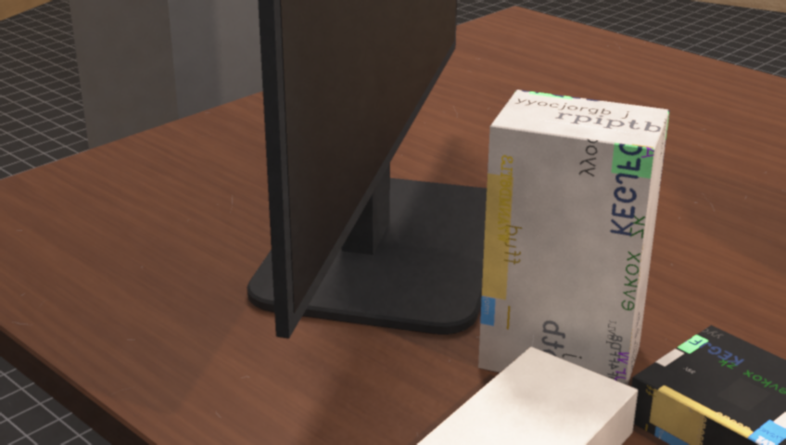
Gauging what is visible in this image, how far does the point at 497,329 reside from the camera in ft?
2.38

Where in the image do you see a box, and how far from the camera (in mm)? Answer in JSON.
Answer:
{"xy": [569, 230], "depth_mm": 676}

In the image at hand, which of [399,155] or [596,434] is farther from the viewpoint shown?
[399,155]

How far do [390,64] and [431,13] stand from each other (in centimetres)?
14.3

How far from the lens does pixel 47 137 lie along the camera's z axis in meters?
2.84

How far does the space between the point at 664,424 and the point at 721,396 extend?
38 mm

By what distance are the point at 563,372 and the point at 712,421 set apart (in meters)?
0.09

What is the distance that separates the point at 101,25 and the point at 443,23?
2.376ft

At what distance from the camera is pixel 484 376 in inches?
29.00

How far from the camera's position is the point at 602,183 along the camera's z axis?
65.5cm

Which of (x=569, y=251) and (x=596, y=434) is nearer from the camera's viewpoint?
(x=596, y=434)

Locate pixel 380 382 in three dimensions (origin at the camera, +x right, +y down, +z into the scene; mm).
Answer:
(-8, 104, 731)

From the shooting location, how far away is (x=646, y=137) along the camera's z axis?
25.50 inches

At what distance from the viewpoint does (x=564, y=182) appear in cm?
66.3

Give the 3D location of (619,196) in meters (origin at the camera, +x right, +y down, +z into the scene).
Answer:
(0.132, -0.015, 0.654)

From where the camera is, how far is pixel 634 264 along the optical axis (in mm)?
671

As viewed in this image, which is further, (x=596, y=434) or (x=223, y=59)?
(x=223, y=59)

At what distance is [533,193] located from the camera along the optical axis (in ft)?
2.21
